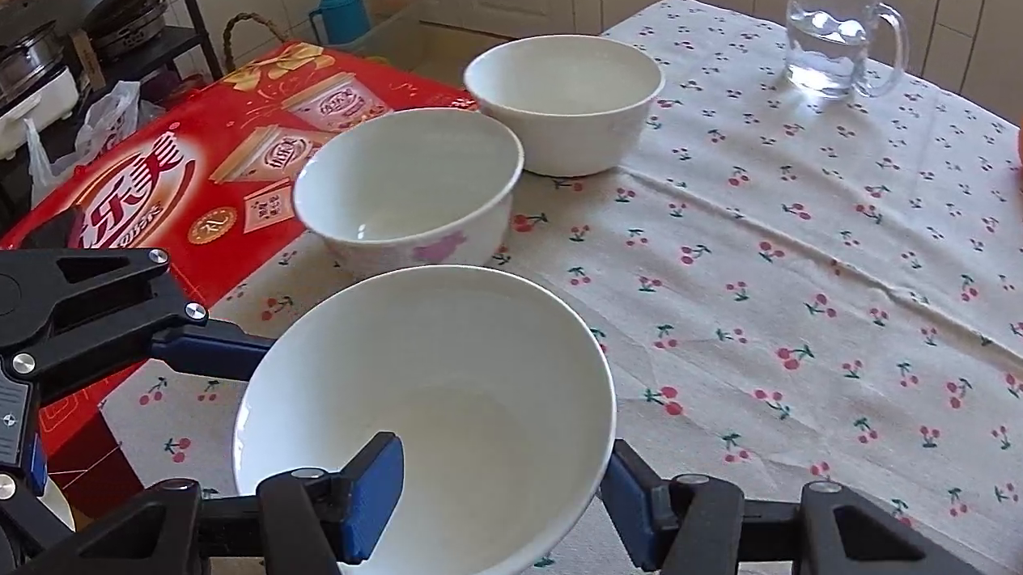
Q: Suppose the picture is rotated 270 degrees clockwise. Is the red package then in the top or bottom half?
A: bottom
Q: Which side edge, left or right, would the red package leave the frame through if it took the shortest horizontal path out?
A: left
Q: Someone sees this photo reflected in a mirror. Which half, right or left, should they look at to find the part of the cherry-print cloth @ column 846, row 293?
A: left
